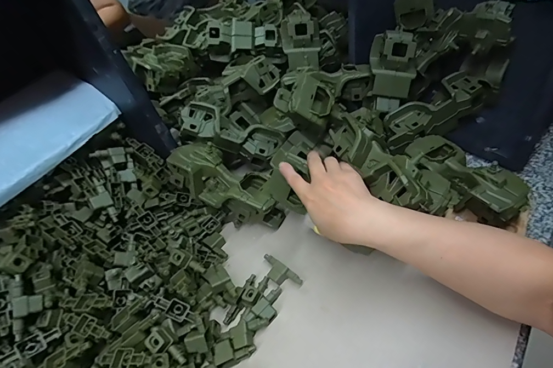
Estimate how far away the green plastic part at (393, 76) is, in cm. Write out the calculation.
Edge pixels: (393, 30), (391, 111)
Actual span ≈ 13.8 cm
Apparent span = √((393 − 391)² + (111 − 30)²) = 81 px
Focal length ≈ 330 px
Depth = focal length × actual span / apparent span = 330 × 13.8 / 81 = 56.2 cm
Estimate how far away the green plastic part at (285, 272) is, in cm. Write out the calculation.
Edge pixels: (264, 255), (301, 284)
Actual span ≈ 6.3 cm
Apparent span = √((301 − 264)² + (284 − 255)²) = 47 px
Depth = focal length × actual span / apparent span = 330 × 6.3 / 47 = 44.2 cm
